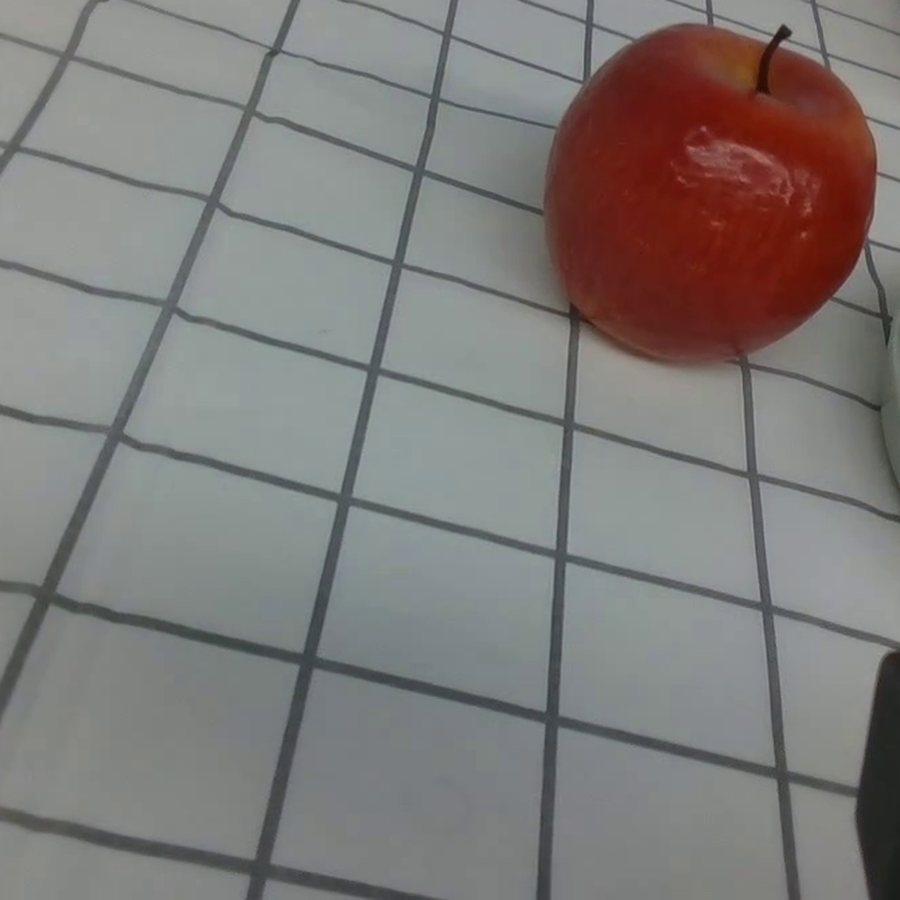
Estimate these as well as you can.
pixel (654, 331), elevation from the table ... 19 mm
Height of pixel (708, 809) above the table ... 0 mm
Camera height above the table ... 191 mm
